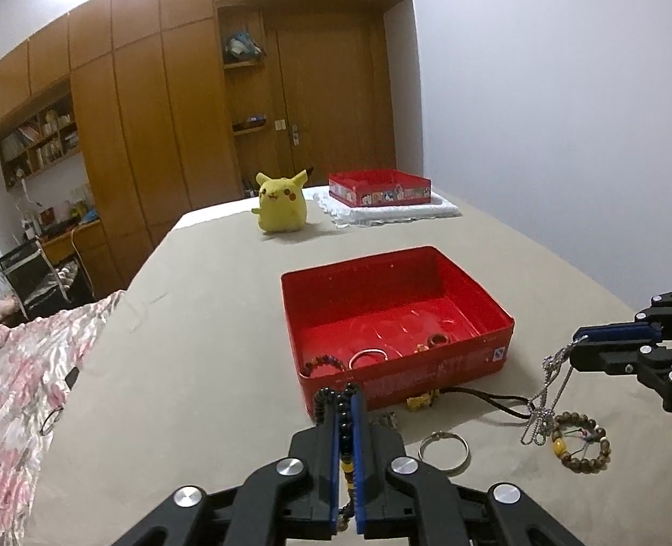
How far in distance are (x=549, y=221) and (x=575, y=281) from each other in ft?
2.854

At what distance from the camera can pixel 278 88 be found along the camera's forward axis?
241.7cm

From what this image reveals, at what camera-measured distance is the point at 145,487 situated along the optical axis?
24.6 cm

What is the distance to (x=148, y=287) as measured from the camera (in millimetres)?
663

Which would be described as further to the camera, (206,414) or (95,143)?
(95,143)

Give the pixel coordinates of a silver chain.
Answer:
[543,397]

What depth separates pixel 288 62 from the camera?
232.8 centimetres

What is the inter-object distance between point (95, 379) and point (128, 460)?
0.199 metres

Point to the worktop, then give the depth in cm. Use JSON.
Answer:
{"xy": [216, 360], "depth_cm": 42.5}

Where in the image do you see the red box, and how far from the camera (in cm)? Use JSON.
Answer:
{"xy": [452, 376], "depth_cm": 33.4}

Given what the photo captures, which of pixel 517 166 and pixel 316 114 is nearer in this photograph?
pixel 517 166

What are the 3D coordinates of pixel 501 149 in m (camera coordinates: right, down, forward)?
(0.817, -0.647, 1.423)

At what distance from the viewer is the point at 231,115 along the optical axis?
2089mm

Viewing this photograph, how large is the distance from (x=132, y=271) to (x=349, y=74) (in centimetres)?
237.9

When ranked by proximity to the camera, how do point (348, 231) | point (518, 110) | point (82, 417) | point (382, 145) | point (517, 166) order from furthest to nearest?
point (382, 145) → point (517, 166) → point (518, 110) → point (348, 231) → point (82, 417)

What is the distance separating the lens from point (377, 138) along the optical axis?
110.37 inches

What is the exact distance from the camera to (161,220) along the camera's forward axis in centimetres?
210.2

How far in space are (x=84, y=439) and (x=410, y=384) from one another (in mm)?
426

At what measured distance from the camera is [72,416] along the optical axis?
1.084ft

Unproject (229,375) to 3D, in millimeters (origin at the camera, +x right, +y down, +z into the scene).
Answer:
(-139, 129, 395)
